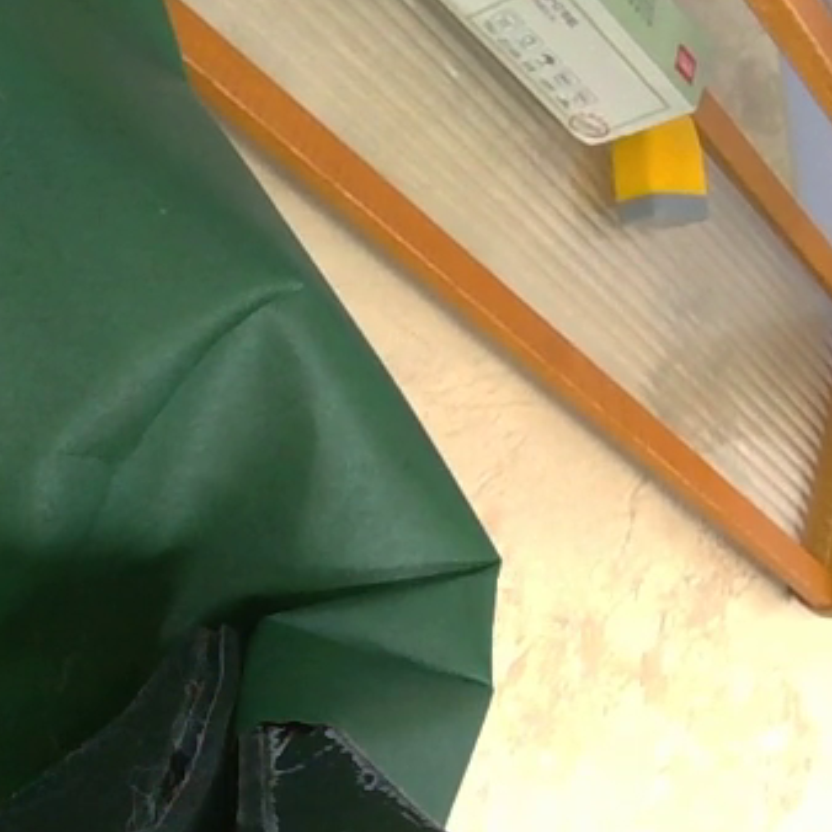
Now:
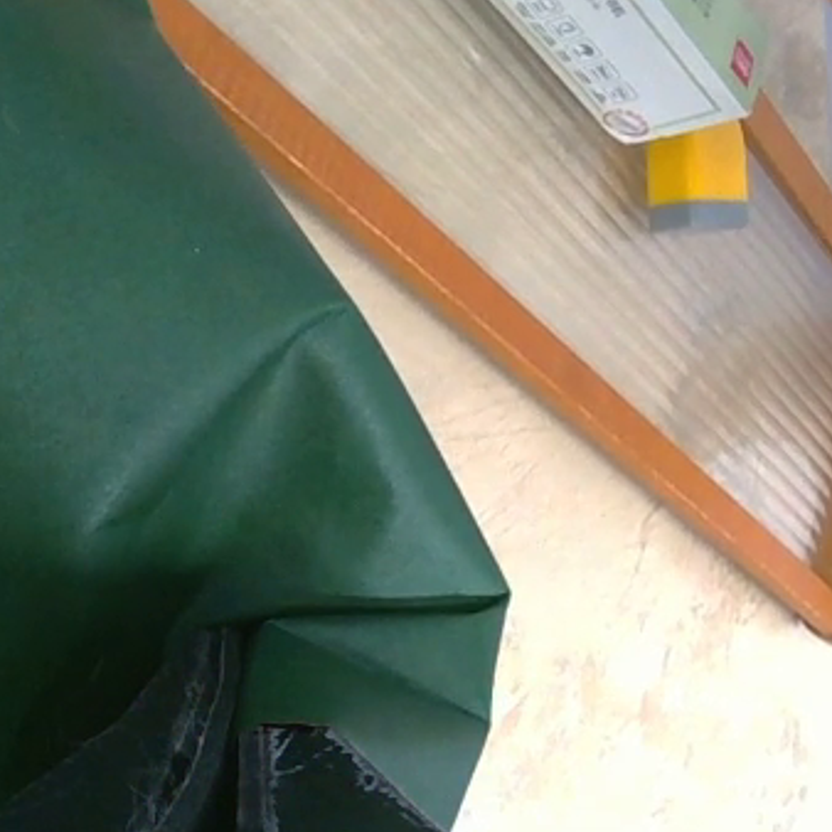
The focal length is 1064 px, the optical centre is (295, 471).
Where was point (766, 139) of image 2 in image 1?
[720, 140]
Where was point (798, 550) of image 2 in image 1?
[786, 526]
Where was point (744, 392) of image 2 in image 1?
[723, 377]
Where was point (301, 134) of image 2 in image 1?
[301, 129]
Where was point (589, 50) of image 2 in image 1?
[550, 59]
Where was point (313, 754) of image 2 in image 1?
on the gripper
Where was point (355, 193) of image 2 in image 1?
[350, 181]
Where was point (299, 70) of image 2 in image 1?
[297, 81]
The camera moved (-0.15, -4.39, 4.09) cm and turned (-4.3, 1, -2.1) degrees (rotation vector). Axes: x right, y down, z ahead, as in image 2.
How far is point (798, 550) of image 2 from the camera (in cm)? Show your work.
Same point in image 1: (786, 526)
Lens distortion: small
Without the rotation = (786, 526) rotated by (4.3, -1, 2.1) degrees = (762, 463)
Disparity in y = 463 - 550 = -87 px
Pixels from centre = 463 - 471 = -8 px
Depth = (focal length * move down - pixels from centre * move ahead) / disparity = (1064 * (-4.39) - (-8) * 4.09) / (-87) = (-4670.96 - (-32.72)) / (-87) = -4638.24 / (-87) = 53.3 cm
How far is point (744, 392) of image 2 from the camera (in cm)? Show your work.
Same point in image 1: (723, 377)
Lens distortion: small
Without the rotation = (723, 377) rotated by (4.3, -1, 2.1) degrees = (710, 312)
Disparity in y = 312 - 392 = -80 px
Pixels from centre = 312 - 471 = -159 px
Depth = (focal length * move down - pixels from centre * move ahead) / disparity = (1064 * (-4.39) - (-159) * 4.09) / (-80) = (-4670.96 - (-650.31)) / (-80) = -4020.65 / (-80) = 50.3 cm
